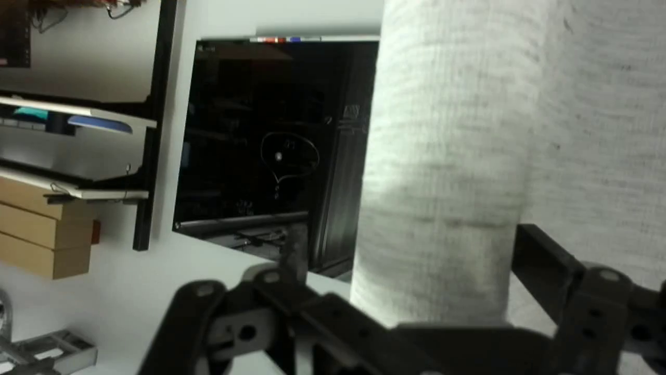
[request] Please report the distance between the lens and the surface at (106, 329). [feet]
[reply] 6.8 feet
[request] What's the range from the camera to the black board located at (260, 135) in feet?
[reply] 5.3 feet
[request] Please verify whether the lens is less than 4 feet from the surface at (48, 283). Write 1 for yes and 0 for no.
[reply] 0
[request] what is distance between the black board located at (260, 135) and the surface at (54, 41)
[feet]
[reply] 4.5 feet
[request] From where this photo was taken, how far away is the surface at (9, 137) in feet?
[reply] 7.2 feet
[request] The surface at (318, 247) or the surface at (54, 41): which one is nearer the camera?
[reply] the surface at (318, 247)
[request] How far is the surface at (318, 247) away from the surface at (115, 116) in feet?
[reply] 3.4 feet
